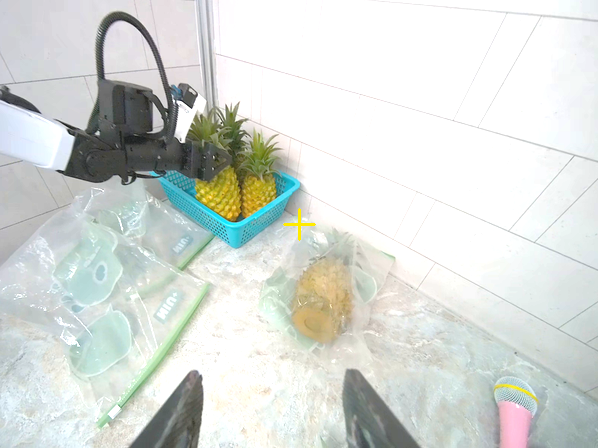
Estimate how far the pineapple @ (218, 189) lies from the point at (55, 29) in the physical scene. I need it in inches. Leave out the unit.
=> 16.4
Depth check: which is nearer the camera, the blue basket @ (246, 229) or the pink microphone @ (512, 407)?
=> pink microphone
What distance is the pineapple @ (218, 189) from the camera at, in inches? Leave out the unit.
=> 22.4
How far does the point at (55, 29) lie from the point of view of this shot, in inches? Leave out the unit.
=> 18.2
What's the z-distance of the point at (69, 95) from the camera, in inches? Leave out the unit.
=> 20.3
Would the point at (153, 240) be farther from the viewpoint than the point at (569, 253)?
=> Yes.
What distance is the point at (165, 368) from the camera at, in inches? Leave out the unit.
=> 15.8
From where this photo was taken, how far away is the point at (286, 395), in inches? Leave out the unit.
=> 15.9
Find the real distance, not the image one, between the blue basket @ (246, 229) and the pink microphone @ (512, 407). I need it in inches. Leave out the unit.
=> 21.6
